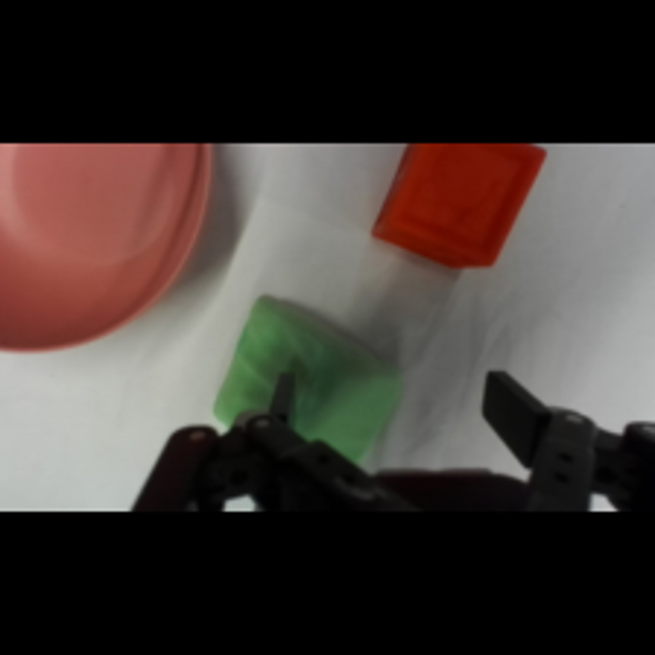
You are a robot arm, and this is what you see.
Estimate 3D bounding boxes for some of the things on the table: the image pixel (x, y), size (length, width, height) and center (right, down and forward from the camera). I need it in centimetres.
- red plastic cube: [454, 206], [5.7, 5.7, 5.3], [6.0, -6.5, 18.6] cm

